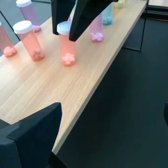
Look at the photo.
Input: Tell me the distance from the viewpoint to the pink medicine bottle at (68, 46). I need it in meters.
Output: The camera is 0.224 meters from the pink medicine bottle at (68, 46).
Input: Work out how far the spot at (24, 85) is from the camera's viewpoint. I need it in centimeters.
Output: I'd say 23.0 centimeters.
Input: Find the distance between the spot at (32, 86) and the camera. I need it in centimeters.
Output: 22.6 centimeters or so.
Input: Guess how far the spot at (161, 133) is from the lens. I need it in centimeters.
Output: The camera is 28.8 centimeters from the spot at (161, 133).
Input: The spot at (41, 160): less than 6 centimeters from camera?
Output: no
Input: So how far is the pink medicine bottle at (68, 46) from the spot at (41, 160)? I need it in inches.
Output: Around 6.7 inches, point to point.
